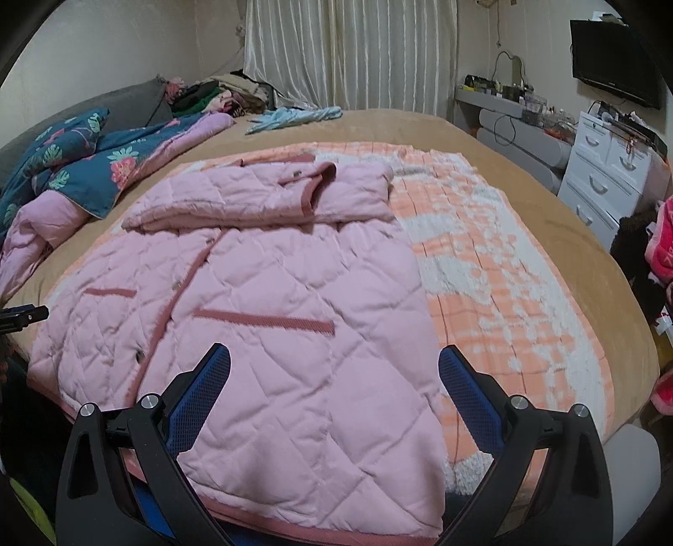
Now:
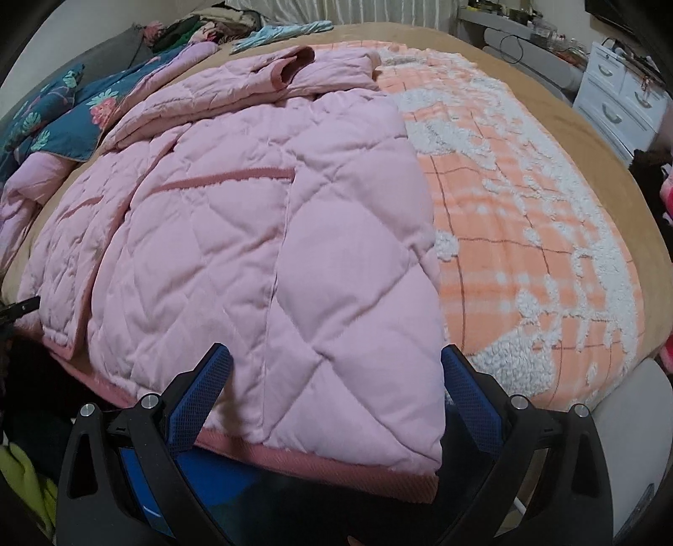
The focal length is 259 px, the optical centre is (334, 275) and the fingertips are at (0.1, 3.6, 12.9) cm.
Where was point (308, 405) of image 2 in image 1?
[355, 502]
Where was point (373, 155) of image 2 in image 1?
[397, 315]
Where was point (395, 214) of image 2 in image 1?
[414, 372]
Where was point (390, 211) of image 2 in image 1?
[411, 370]
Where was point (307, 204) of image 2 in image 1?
[348, 359]
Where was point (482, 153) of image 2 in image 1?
[480, 288]
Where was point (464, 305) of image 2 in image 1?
[458, 428]
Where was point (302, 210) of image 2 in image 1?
[344, 364]
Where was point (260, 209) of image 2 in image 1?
[313, 364]
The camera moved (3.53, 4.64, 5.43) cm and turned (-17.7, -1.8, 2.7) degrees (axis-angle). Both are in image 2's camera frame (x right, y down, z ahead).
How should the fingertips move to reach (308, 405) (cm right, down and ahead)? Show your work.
Same point in image 1: (355, 502)
Lens distortion: too large to triangulate
Depth ≈ 10.1 cm
Right of the camera ≈ -1.2 cm
Down from the camera ≈ 5.6 cm
From the fingertips = (right, down, depth) − fingertips = (-1.2, 5.6, 10.1) − (0.1, 3.6, 12.9) = (-1.3, 2.0, -2.8) cm
Between the fingers? maybe
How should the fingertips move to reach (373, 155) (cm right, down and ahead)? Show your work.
Same point in image 1: (397, 315)
Lens distortion: too large to triangulate
Depth ≈ 16.3 cm
Right of the camera ≈ 2.7 cm
Down from the camera ≈ -8.3 cm
From the fingertips = (right, down, depth) − fingertips = (2.7, -8.3, 16.3) − (0.1, 3.6, 12.9) = (2.6, -11.9, 3.4) cm
Between the fingers? no
